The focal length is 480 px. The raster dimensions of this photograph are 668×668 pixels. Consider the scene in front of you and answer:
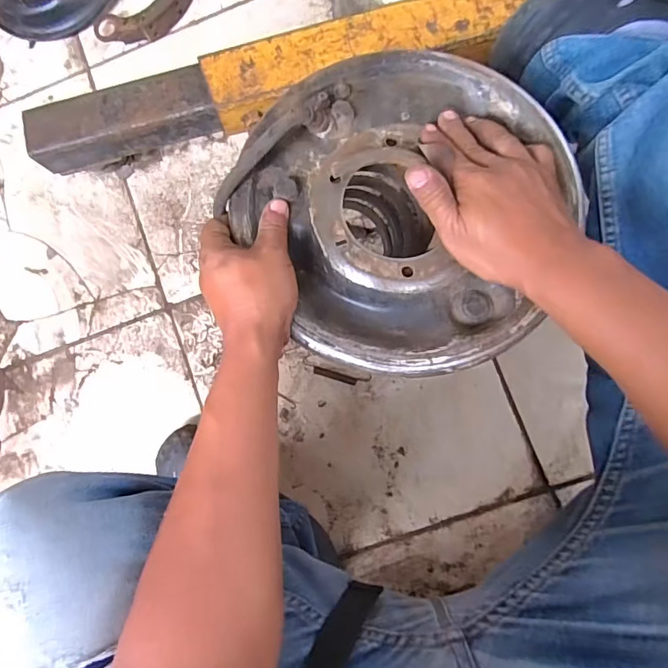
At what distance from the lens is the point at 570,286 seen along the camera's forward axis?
0.323 metres

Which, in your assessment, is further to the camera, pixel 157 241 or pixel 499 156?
pixel 157 241

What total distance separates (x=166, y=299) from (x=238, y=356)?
16.32 inches

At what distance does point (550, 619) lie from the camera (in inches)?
13.74

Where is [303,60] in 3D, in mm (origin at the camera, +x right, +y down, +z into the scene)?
(-37, -309, 527)

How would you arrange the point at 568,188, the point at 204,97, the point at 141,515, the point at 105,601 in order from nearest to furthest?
1. the point at 105,601
2. the point at 141,515
3. the point at 568,188
4. the point at 204,97

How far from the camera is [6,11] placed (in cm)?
66.2

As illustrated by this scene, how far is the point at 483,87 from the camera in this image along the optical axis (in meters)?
0.408

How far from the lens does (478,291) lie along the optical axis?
1.324 ft

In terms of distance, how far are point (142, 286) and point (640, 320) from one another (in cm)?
59.8

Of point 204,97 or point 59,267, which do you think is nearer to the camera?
point 204,97

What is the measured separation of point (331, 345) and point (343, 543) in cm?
40.6

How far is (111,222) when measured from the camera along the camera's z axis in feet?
2.234

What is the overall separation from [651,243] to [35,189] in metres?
0.775

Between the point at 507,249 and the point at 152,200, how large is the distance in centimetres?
53.7

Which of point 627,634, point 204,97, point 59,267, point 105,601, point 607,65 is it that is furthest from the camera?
point 59,267

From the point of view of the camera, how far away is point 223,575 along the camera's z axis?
0.256 metres

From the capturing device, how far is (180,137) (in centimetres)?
56.3

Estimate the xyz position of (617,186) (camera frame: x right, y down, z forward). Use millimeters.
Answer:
(230, -125, 434)

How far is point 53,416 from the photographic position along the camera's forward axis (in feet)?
2.204

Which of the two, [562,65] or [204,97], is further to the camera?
[204,97]

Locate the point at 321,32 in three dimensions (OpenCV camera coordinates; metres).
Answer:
(-0.018, -0.341, 0.529)

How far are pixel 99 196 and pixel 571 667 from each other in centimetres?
73.8
